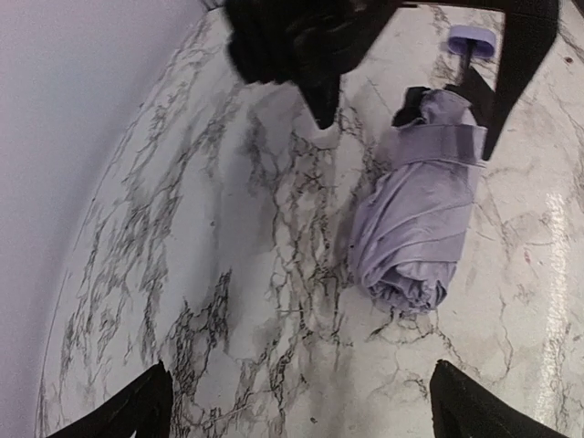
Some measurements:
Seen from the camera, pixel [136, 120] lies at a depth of 470 mm.
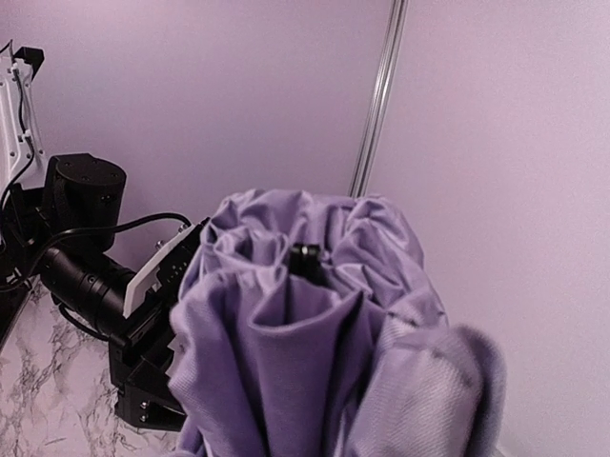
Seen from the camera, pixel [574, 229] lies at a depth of 351 mm.
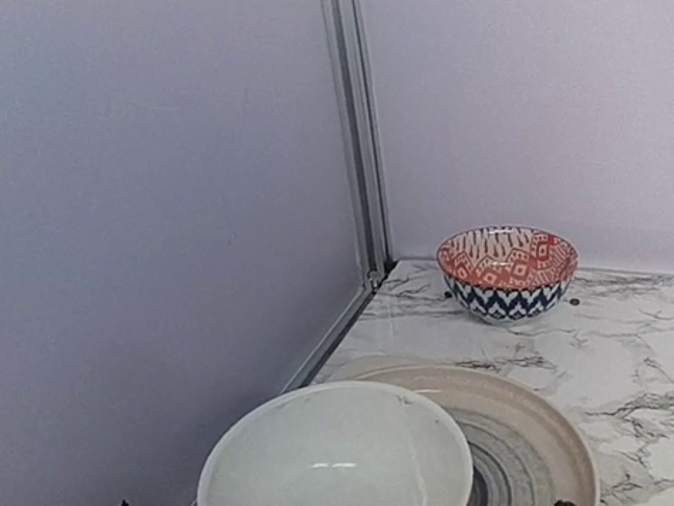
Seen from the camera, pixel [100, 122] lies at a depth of 236 mm.
